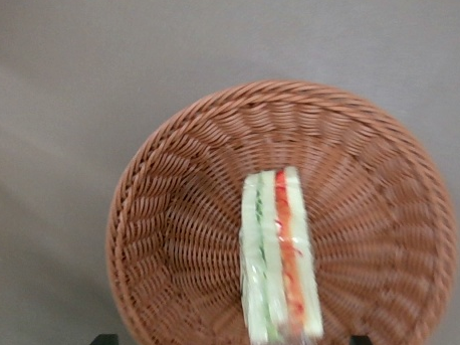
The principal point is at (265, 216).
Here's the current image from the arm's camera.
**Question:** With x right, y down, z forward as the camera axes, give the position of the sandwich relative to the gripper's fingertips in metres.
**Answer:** 0.021, -0.016, 0.118

